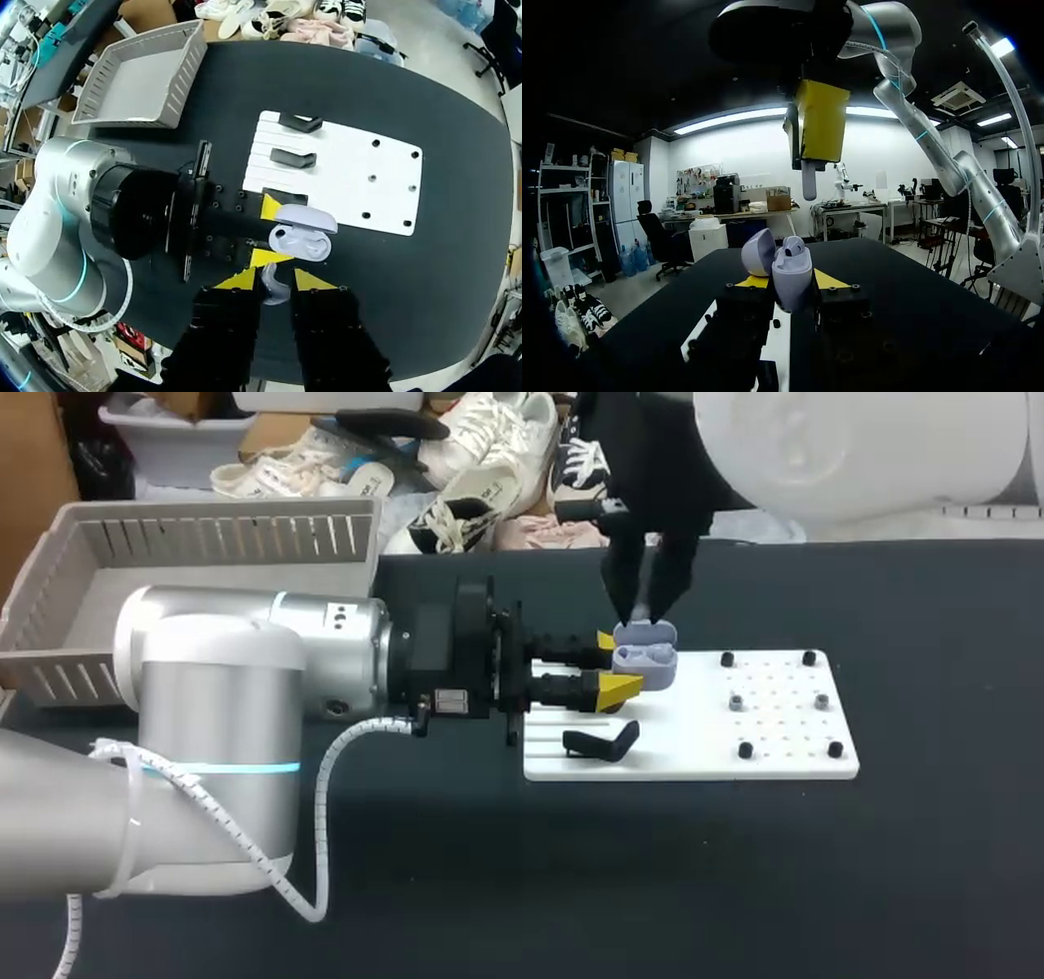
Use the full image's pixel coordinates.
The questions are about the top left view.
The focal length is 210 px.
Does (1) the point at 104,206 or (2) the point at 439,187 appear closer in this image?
(1) the point at 104,206

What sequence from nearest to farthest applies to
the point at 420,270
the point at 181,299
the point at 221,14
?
the point at 420,270
the point at 181,299
the point at 221,14

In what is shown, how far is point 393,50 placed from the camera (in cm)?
79.8

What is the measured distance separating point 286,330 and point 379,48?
1323mm

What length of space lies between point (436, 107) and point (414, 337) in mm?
488

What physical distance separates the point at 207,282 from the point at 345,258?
9.46 inches

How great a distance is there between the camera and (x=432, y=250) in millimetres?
281

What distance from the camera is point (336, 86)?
0.330 metres

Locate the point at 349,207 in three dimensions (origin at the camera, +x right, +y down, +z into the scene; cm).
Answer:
(13.8, 1.9, 30.7)

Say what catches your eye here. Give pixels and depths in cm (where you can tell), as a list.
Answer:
- earbud (273, 284)
- open case (302, 236): 15.9 cm

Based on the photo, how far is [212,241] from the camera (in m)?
0.179

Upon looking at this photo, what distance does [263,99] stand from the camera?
1.148 feet

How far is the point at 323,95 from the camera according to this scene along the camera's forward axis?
0.333m

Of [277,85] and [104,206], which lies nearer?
[104,206]

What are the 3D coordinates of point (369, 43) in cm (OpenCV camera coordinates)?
(60.6, -87.9, 84.7)

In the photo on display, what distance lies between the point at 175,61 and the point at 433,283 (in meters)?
0.738

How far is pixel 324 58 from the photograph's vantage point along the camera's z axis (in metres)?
0.338

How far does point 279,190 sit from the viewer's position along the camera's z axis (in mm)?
307
